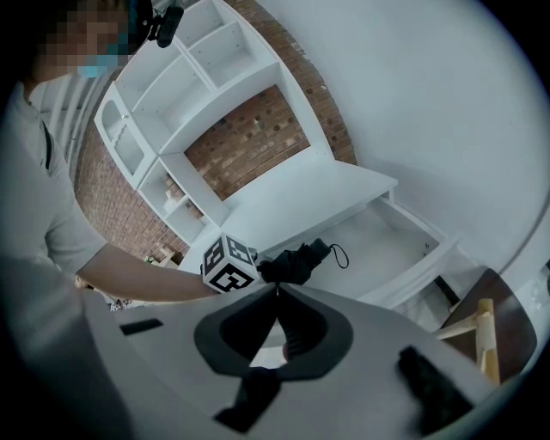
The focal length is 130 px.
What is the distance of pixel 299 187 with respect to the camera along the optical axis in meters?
0.520

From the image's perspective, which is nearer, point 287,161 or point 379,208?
point 379,208

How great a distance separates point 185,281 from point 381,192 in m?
0.450

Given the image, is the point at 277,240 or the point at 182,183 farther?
the point at 182,183

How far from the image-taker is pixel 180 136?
0.490 metres

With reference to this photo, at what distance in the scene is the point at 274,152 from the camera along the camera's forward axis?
0.816 meters

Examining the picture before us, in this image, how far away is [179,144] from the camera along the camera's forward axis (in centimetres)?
55.4

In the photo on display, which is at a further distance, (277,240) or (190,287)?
(277,240)

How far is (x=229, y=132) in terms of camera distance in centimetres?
72.5

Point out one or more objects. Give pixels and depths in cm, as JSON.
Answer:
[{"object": "brick wall", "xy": [250, 142], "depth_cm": 77.1}, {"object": "umbrella", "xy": [296, 263], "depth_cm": 24.5}]

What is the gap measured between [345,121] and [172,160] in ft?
3.605

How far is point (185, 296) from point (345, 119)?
112.7 cm

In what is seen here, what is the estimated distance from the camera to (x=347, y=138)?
0.780 meters

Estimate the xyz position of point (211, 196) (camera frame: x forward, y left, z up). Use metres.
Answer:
(0.778, 0.417, 0.144)

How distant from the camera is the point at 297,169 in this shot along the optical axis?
71.4cm

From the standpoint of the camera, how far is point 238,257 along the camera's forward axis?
189 millimetres

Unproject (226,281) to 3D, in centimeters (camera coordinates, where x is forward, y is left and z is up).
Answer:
(17.7, 7.6, -9.5)

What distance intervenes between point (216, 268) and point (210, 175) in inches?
34.69
